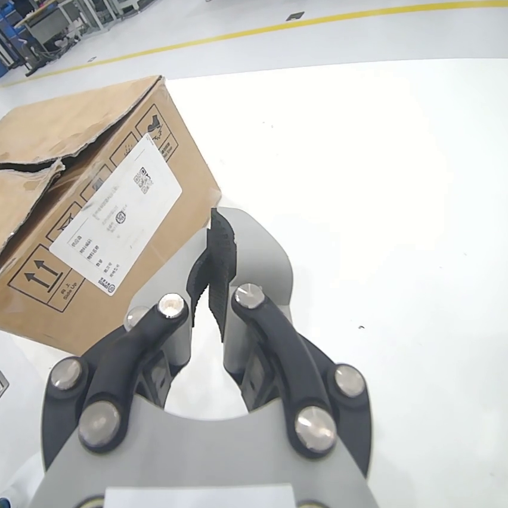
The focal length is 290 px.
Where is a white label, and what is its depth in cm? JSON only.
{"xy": [104, 240], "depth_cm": 23.4}
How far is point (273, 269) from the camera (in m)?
0.10
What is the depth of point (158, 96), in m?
0.25
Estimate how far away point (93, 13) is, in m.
4.00
